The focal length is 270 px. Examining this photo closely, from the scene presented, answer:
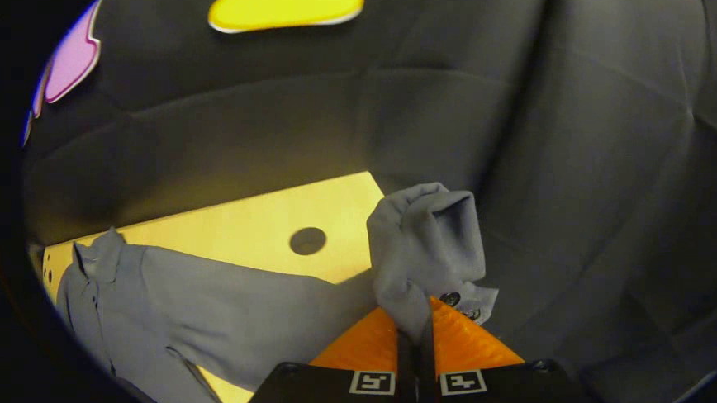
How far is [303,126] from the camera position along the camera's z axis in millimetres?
259

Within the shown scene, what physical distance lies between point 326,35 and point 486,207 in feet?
1.37

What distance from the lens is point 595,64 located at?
7.78 inches

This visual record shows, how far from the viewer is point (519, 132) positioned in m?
0.35

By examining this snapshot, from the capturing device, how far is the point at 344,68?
0.695 ft

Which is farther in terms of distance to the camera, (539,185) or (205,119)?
(539,185)

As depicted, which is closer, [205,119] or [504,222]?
[205,119]

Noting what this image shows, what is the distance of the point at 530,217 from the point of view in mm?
385

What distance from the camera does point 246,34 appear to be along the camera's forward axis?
0.501ft

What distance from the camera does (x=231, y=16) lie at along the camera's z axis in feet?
0.44

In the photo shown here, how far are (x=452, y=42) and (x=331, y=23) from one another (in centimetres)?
13.7

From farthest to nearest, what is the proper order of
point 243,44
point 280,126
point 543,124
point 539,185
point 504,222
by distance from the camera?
point 504,222
point 539,185
point 543,124
point 280,126
point 243,44

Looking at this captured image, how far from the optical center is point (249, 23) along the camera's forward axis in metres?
0.14

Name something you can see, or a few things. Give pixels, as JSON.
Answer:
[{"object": "lifted sleeve", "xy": [425, 240]}]

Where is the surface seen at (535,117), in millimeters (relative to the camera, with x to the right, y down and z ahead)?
(263, -144, 316)

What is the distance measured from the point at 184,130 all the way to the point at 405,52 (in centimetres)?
23.1

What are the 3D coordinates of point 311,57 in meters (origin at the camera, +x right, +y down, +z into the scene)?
(-0.045, -0.135, 0.191)

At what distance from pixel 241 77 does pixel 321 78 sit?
7.3cm
